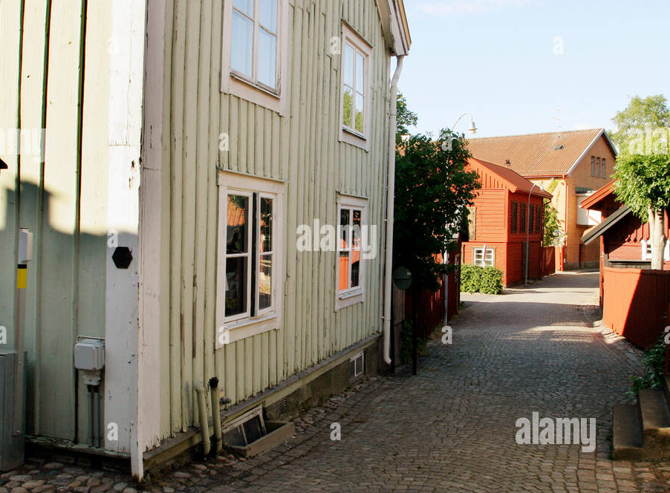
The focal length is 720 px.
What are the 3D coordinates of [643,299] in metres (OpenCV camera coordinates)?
(6.77, 1.17, 15.69)

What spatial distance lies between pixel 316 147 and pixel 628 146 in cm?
1920

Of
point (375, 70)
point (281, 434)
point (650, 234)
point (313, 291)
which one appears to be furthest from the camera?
point (650, 234)

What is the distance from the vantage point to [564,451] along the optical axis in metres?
7.51

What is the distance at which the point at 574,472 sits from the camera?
6710 millimetres

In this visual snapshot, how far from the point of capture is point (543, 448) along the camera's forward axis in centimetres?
760

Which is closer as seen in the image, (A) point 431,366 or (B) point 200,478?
(B) point 200,478

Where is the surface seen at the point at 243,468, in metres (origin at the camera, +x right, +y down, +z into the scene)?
(-0.82, 2.00, 6.37)

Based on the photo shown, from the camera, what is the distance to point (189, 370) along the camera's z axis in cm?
627

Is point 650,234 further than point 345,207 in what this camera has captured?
Yes

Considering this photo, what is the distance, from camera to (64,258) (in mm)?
5845

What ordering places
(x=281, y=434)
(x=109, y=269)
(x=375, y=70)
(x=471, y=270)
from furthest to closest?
(x=471, y=270)
(x=375, y=70)
(x=281, y=434)
(x=109, y=269)

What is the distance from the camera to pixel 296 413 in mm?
8608

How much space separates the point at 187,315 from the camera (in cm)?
623

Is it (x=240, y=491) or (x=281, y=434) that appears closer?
(x=240, y=491)

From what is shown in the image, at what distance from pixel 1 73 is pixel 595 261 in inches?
1995

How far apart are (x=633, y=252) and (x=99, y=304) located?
27.5 meters

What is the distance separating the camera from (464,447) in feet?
24.8

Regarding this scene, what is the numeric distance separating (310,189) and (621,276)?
1190 cm

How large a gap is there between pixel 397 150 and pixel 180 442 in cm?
1075

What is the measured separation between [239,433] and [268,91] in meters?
3.62

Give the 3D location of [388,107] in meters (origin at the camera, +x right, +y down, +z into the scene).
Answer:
(0.96, -2.47, 12.83)

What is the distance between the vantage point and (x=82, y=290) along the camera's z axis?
576cm
